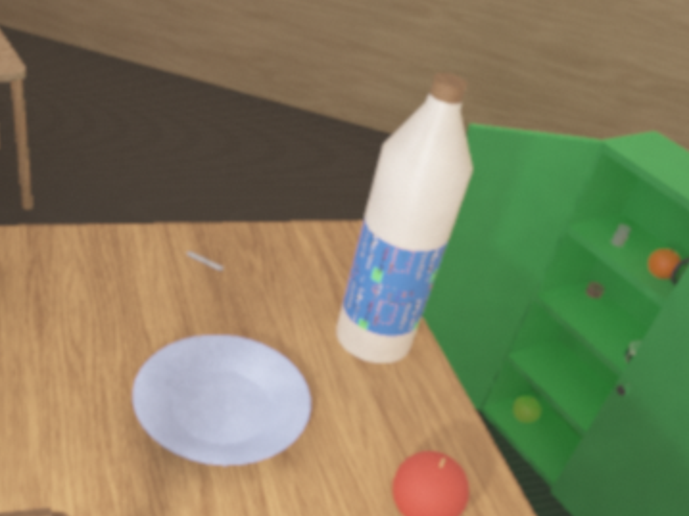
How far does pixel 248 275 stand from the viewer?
36.01 inches

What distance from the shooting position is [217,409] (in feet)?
2.387

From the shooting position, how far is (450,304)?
1.826 metres

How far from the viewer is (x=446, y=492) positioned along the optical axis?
2.077ft

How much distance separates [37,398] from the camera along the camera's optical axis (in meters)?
0.701

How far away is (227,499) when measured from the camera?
65.1cm

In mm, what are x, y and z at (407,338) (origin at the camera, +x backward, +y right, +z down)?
(-829, 70, 91)

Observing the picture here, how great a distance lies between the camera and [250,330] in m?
0.835

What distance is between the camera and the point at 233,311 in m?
0.855

